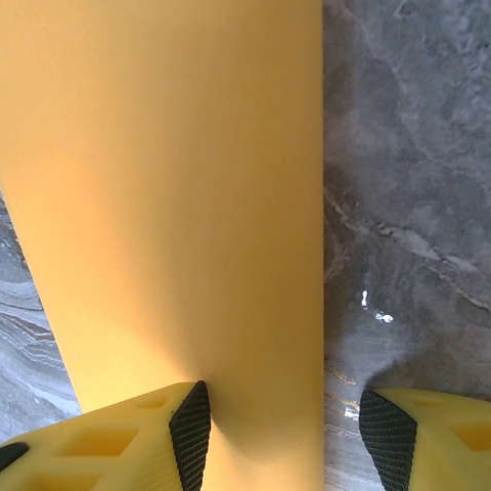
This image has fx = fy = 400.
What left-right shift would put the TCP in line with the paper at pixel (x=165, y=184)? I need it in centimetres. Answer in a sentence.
The sideways correction needed to align the end effector with the paper at pixel (x=165, y=184) is 2.6 cm to the left.
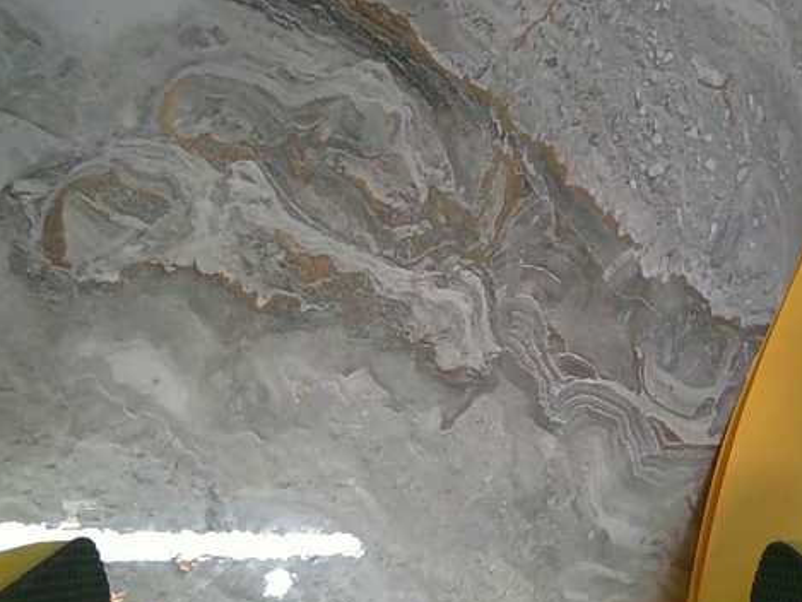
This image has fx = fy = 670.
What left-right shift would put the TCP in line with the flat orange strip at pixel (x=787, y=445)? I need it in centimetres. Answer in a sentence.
The sideways correction needed to align the end effector with the flat orange strip at pixel (x=787, y=445) is 13.6 cm to the right.
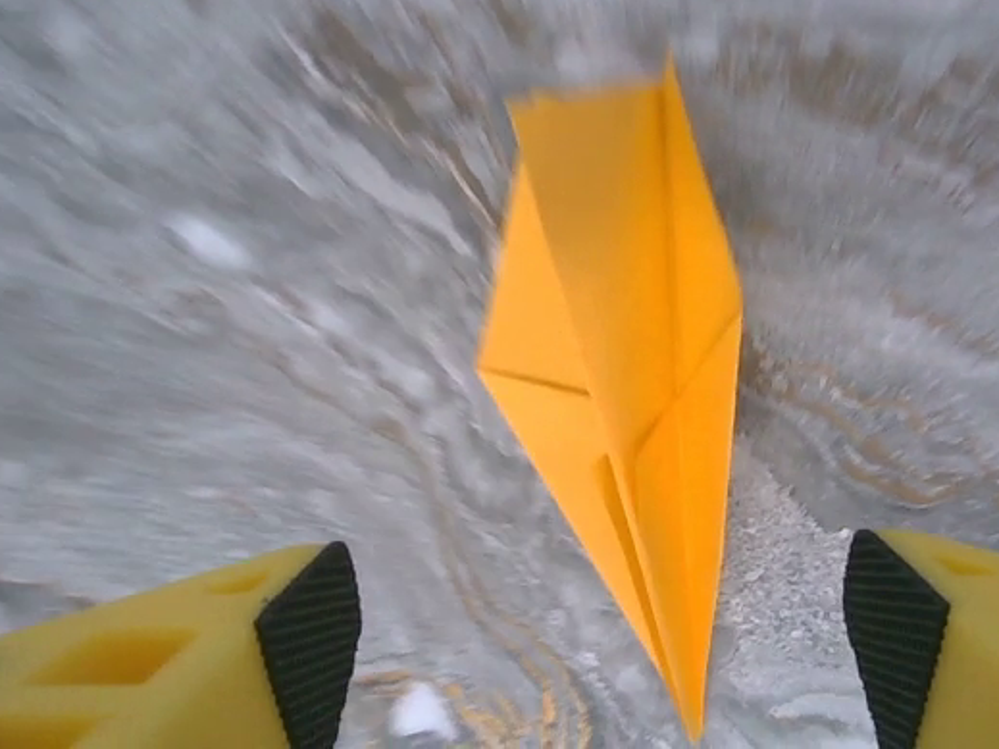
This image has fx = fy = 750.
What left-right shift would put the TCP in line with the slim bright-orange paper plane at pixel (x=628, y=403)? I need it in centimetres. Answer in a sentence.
The sideways correction needed to align the end effector with the slim bright-orange paper plane at pixel (x=628, y=403) is 1.0 cm to the right.
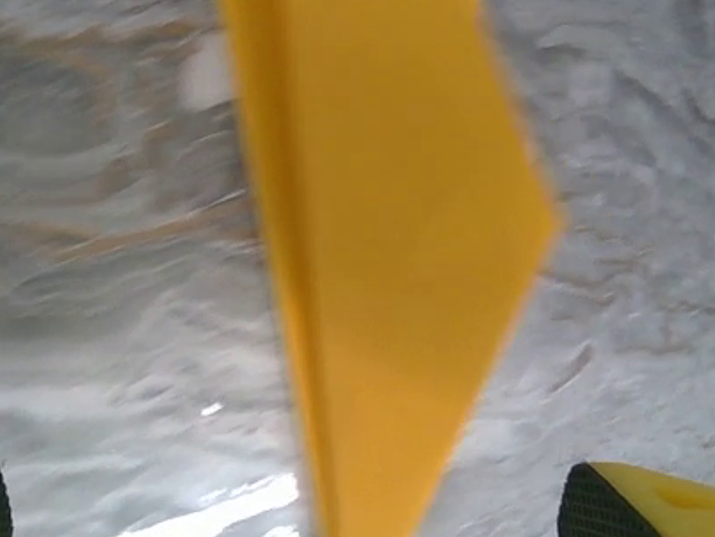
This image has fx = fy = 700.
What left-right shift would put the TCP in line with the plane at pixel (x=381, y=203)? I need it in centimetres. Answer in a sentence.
The sideways correction needed to align the end effector with the plane at pixel (x=381, y=203) is 2.5 cm to the right.
